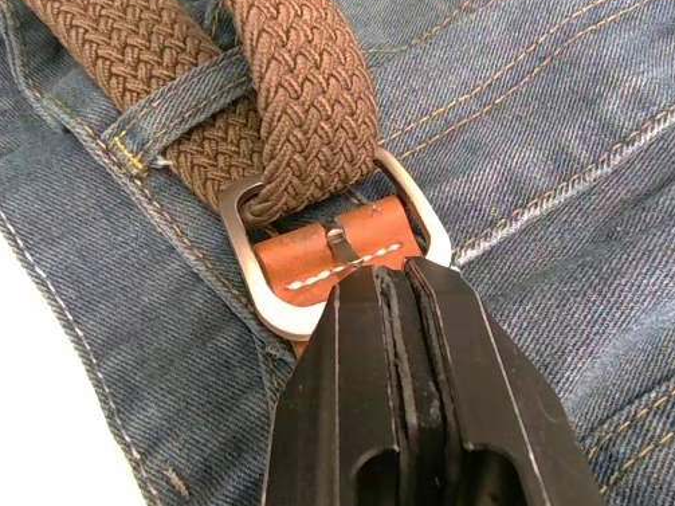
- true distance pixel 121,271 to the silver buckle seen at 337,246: 50 millimetres
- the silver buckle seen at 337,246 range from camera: 109 millimetres
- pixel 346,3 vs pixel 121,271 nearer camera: pixel 121,271
